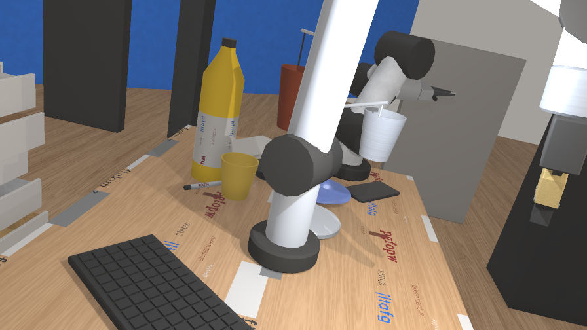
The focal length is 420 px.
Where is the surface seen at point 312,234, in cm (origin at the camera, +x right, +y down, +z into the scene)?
(3.3, 12.3, 75.1)

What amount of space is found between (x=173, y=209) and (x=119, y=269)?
0.727 feet

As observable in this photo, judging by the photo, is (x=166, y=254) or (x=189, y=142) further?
(x=189, y=142)

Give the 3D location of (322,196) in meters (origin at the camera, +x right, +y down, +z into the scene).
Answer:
(0.068, 0.074, 0.986)

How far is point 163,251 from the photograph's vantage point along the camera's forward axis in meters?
0.646

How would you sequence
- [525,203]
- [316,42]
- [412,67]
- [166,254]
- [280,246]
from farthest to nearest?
[525,203], [412,67], [280,246], [166,254], [316,42]

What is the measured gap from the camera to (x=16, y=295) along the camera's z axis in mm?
530

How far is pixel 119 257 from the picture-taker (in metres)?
0.612

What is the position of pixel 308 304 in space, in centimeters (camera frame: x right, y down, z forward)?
(2.3, 20.7, 62.6)

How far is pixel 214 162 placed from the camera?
0.921m

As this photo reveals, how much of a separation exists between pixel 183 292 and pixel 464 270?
184.9cm

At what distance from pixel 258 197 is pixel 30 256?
1.453ft

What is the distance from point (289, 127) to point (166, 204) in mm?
321

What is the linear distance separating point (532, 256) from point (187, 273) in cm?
165.0

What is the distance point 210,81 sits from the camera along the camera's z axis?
86.3 cm

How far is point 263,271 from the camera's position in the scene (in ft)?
2.229

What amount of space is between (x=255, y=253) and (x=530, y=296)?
163.1cm

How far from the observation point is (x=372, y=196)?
103.9cm

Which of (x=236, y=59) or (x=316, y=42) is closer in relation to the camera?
(x=316, y=42)

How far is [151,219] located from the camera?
2.482 feet

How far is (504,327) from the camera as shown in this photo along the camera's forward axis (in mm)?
1731

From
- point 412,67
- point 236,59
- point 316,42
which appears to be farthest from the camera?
point 412,67

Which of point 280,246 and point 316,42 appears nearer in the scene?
point 316,42
